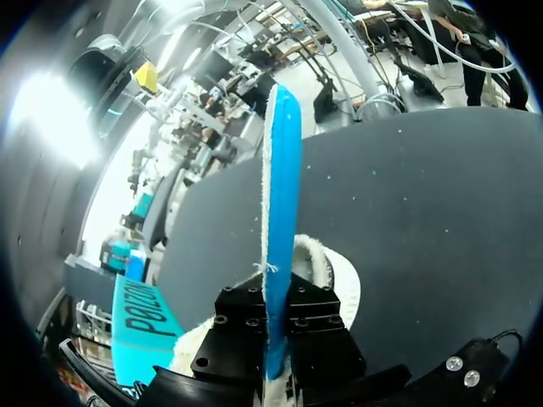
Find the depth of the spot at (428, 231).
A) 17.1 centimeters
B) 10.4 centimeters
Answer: B
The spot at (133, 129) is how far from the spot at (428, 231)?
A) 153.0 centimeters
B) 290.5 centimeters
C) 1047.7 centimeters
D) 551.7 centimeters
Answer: D
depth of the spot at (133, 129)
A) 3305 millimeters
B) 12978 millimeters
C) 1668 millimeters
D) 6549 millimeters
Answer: A
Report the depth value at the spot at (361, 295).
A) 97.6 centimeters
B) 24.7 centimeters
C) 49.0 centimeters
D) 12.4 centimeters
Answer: D
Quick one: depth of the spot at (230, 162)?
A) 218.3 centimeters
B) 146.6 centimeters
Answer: A
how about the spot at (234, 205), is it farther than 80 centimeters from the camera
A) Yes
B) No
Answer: B
